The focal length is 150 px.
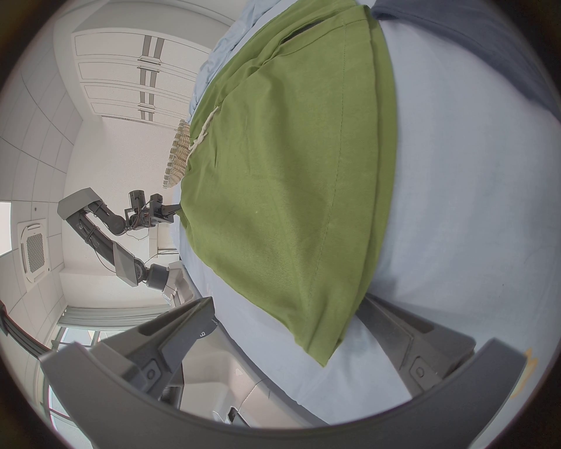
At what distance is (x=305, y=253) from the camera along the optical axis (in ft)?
0.266

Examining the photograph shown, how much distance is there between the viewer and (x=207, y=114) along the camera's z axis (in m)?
0.275

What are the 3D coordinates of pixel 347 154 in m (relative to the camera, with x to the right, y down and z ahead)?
(0.035, -0.036, 0.069)

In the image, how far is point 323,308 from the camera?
0.232 feet

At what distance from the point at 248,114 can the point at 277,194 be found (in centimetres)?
12.2

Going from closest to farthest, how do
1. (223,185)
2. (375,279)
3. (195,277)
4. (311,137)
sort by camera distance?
(375,279)
(311,137)
(223,185)
(195,277)

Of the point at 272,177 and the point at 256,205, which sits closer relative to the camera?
the point at 272,177

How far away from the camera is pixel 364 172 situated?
62mm

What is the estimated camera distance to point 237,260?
0.132 m

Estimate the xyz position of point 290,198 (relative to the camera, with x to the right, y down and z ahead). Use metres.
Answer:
(0.007, -0.016, 0.091)

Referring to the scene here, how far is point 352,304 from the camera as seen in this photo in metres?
0.062

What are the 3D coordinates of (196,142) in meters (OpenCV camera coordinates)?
(-0.188, -0.186, 0.291)

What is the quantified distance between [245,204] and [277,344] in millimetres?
126

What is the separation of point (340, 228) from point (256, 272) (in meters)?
0.074

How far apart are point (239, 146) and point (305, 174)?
0.110m

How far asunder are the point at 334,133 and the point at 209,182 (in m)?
0.195

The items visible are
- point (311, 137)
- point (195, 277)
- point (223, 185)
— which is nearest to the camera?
point (311, 137)

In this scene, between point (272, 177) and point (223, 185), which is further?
point (223, 185)

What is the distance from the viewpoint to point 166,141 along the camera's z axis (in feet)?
6.332

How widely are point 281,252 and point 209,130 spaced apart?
274 millimetres

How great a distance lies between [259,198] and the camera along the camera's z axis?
0.123 m

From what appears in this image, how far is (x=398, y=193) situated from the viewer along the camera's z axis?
5.6 cm
